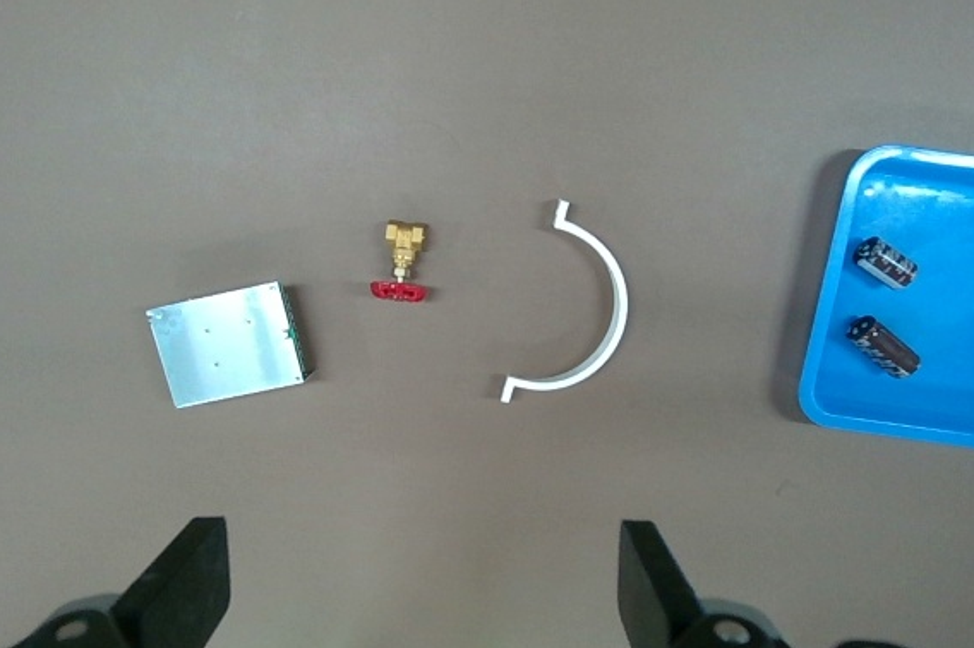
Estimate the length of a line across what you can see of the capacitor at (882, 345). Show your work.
Actual size: about 6.9 cm
Opposite edges: (853, 322), (913, 371)
Size in pixels = sqrt((913 - 853)^2 + (371 - 322)^2) = 77 px
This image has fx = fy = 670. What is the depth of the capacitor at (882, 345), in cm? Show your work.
Depth = focal length * actual size / size in pixels = 670 * 6.9 / 77 = 60.0 cm
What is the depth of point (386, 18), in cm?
60.4
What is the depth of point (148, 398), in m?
0.67
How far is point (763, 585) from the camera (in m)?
0.69
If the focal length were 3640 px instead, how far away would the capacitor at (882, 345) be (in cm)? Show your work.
Depth = focal length * actual size / size in pixels = 3640 * 6.9 / 77 = 326.2 cm
